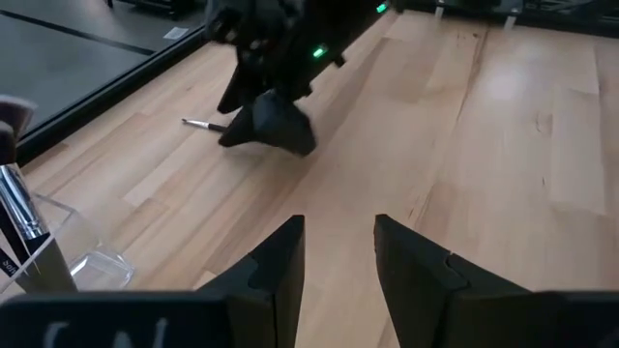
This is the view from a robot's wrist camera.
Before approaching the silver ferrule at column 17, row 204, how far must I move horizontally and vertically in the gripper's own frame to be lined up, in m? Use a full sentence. In the gripper's frame, pointing the fingers straight at the silver ferrule at column 17, row 204 calls for a shift of 0.185 meters left and 0.023 meters down.
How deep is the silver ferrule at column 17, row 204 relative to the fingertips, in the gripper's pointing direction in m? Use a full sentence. Counting only the direction the gripper points, the silver ferrule at column 17, row 204 is ahead of the jaw tips by 0.070 meters.
